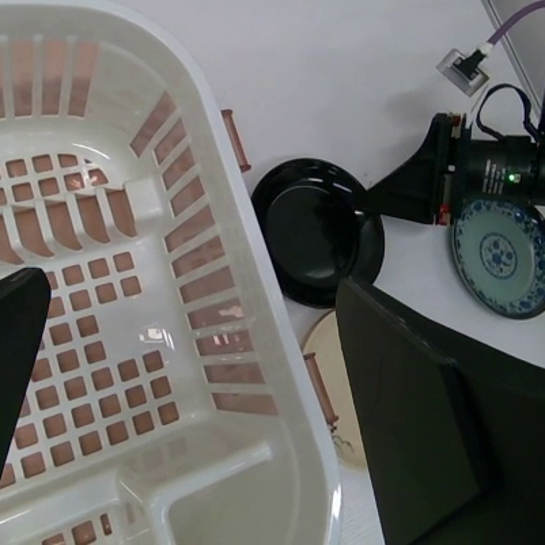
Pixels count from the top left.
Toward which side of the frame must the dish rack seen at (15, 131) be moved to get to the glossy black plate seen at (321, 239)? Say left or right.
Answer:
Right.
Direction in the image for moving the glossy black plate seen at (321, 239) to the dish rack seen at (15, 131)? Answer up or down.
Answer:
Up.
